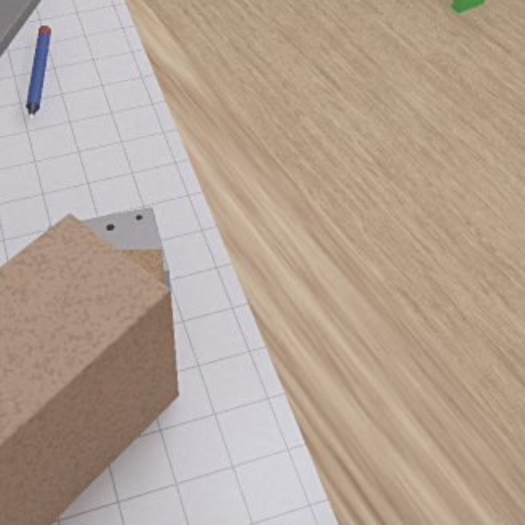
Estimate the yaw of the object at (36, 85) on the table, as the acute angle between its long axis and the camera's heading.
8°
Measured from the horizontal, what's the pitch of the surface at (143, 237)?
0°
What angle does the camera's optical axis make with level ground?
55°
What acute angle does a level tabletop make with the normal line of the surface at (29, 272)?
90°
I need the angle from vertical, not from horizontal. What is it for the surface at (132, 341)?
0°
